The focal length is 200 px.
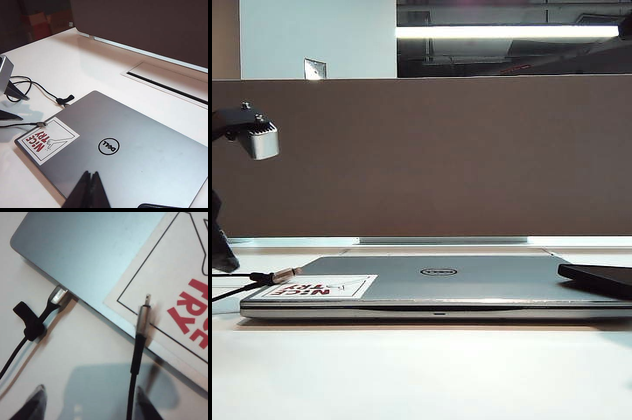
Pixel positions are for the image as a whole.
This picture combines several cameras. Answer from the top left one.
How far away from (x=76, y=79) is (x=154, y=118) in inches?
11.23

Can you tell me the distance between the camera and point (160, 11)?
0.56 m

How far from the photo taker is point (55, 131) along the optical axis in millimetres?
415

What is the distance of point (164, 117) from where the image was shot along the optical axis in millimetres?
447

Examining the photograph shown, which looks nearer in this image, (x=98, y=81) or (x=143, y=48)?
(x=98, y=81)

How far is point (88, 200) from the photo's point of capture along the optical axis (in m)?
0.09

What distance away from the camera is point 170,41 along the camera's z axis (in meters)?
0.59

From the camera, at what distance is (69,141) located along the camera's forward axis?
1.282ft

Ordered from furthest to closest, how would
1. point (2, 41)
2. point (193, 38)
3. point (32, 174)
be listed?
point (2, 41), point (193, 38), point (32, 174)

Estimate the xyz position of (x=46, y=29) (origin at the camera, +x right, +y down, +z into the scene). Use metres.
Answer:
(-0.851, -1.098, 2.969)

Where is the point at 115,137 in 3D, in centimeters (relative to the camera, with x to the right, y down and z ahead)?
(2.2, 6.6, 38.6)

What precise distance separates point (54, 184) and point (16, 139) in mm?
143

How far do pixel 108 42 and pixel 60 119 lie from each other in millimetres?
486

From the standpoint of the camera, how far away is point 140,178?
315 mm

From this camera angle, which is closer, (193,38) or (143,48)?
(193,38)

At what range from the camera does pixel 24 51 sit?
83.5 centimetres

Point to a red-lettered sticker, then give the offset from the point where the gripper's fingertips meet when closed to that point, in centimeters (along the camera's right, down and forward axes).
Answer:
(48, 138), offset (-10.6, 3.3, 30.6)

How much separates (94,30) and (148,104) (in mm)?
479
